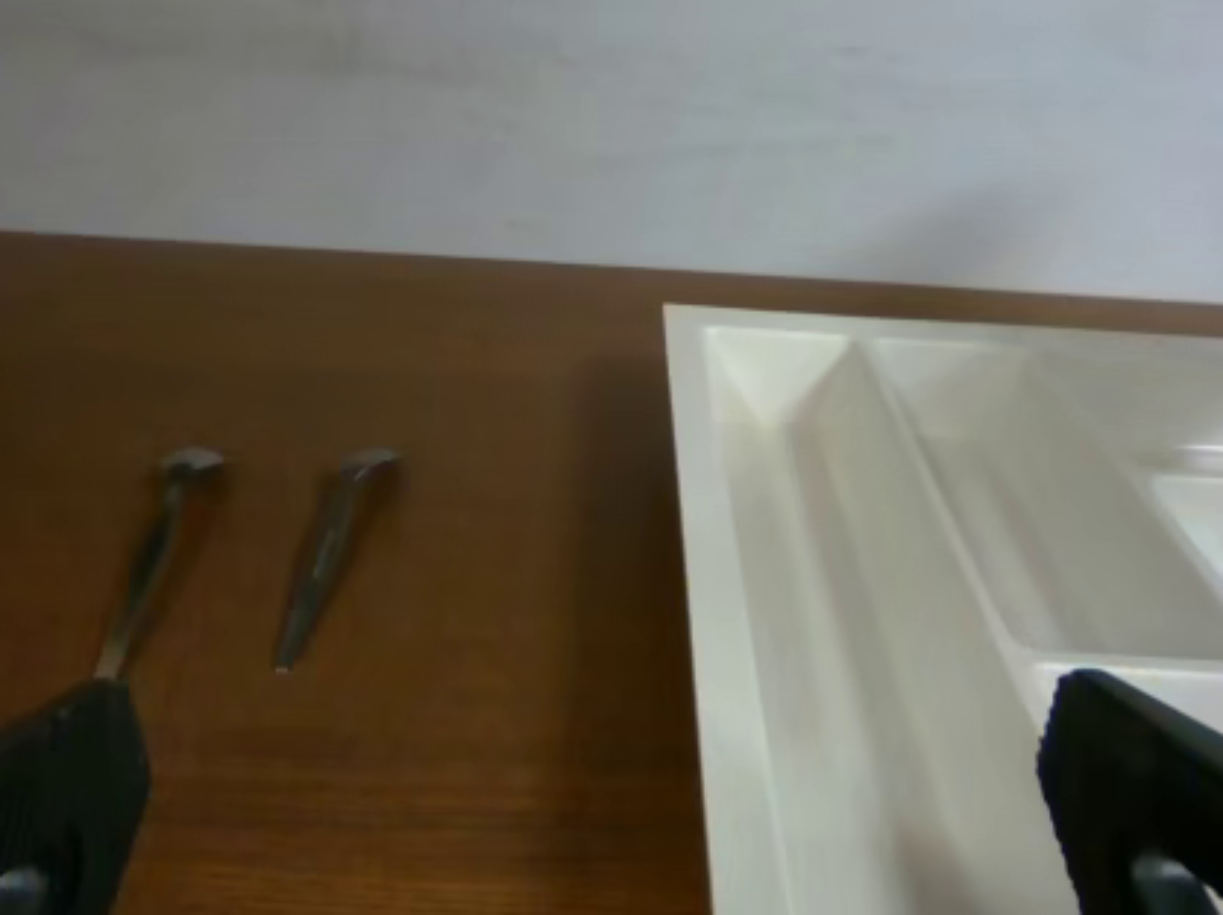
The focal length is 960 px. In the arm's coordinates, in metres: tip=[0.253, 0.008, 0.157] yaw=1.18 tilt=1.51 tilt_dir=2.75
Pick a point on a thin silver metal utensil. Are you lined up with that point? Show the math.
Thin silver metal utensil: pixel (368, 461)
Where the gripper would land, going straight down: below the image
Offset right in the image ≈ -0.092 m
Offset up in the image ≈ 0.282 m
Image right, in the arm's axes = (cos(yaw), sin(yaw)) = (cos(1.18), sin(1.18)) = (0.381, 0.925)
Image up, in the arm's axes = (-sin(yaw), cos(yaw)) = (-0.925, 0.381)
Move = offset right × image right + offset up × image up = -0.092 × (0.381, 0.925) + 0.282 × (-0.925, 0.381) = (-0.296, 0.022) m
New position = tip + move = (0.253, 0.008) + (-0.296, 0.022) = (-0.043, 0.030) m
Length of the move = √((-0.296)² + 0.022²) = 0.297 m
Lined up (within 0.02 m)? 0.297 ≥ 0.02, so no
